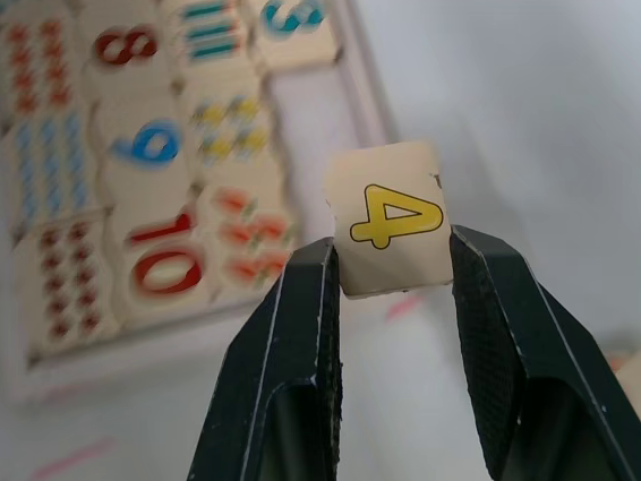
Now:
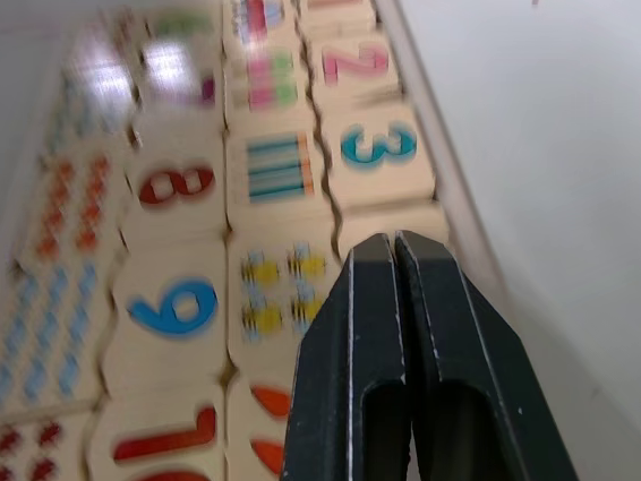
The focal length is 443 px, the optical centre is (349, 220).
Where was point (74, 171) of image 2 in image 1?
[27, 37]
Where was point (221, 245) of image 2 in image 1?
[171, 98]
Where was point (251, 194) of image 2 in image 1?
[189, 55]
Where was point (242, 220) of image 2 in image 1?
[185, 77]
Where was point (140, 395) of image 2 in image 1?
[135, 205]
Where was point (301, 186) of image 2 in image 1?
[230, 47]
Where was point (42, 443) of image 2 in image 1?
[74, 238]
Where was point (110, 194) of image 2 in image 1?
[67, 56]
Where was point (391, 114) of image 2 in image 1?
out of view
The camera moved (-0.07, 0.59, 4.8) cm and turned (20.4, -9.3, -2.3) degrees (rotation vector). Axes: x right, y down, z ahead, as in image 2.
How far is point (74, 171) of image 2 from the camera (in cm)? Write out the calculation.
In image 1: (27, 37)
Lens distortion: small
With the camera's turn undone = (27, 37) rotated by (-20.4, 9.3, 2.3) degrees = (148, 203)
Shift in x = 148 - 74 = 74 px
Pixels from centre = 148 - 349 = -201 px
Depth = (focal length · move right - pixels from centre · move ahead) / shift = (443 · (-0.07) - (-201) · 4.8) / 74 = (-31.01 - (-964.8)) / 74 = 933.79 / 74 = 12.6 cm
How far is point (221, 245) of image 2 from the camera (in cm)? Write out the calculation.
In image 1: (171, 98)
Lens distortion: small
With the camera's turn undone = (171, 98) rotated by (-20.4, 9.3, 2.3) degrees = (257, 256)
Shift in x = 257 - 221 = 36 px
Pixels from centre = 257 - 349 = -92 px
Depth = (focal length · move right - pixels from centre · move ahead) / shift = (443 · (-0.07) - (-92) · 4.8) / 36 = (-31.01 - (-441.6)) / 36 = 410.59 / 36 = 11.4 cm
